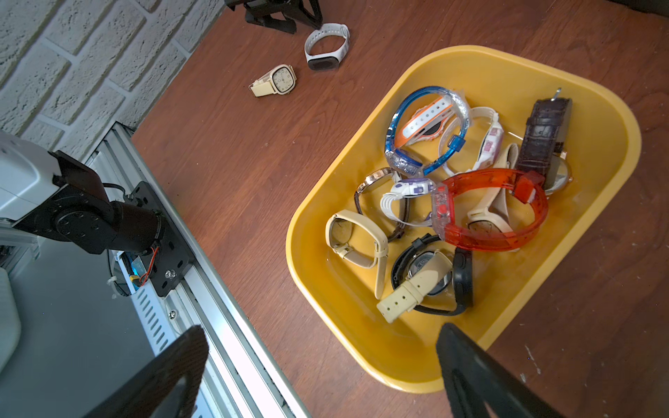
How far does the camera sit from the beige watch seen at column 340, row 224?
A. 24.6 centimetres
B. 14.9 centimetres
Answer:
A. 24.6 centimetres
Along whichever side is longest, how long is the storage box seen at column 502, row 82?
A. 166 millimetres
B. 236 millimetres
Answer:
B. 236 millimetres
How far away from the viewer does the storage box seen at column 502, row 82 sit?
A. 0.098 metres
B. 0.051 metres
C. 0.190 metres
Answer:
C. 0.190 metres
